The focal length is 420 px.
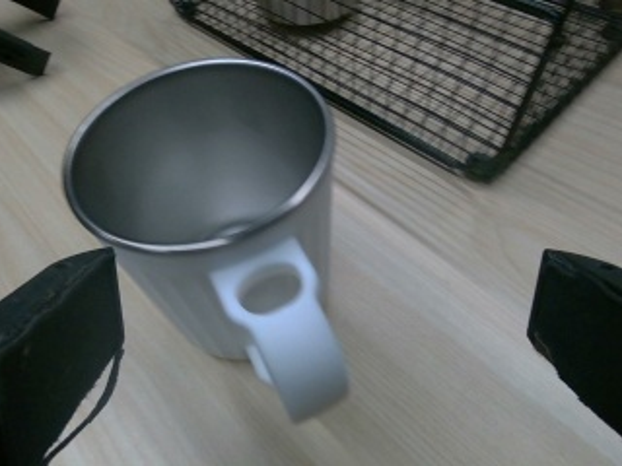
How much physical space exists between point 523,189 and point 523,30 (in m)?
0.161

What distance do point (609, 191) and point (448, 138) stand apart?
0.299ft

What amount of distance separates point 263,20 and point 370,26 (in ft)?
0.300

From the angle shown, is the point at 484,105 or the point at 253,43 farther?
the point at 253,43

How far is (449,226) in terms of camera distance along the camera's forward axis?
0.761ft

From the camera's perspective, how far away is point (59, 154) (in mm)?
281

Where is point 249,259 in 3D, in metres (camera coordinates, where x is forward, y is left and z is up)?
(0.126, 0.019, -0.008)

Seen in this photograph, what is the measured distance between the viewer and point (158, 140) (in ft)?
0.561

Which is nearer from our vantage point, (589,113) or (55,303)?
(55,303)

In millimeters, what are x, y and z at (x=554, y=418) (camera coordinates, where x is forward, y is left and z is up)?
(176, -99, -75)

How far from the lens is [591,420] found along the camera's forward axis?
17.5 centimetres

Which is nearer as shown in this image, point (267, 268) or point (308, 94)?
point (267, 268)

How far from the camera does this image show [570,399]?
180mm

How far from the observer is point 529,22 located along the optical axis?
1.118 feet

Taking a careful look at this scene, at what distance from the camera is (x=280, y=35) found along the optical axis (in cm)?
34.4

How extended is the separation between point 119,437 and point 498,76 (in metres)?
0.316

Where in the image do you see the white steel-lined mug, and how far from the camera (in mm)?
(207, 212), 197 mm

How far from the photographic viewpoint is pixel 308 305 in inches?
4.72
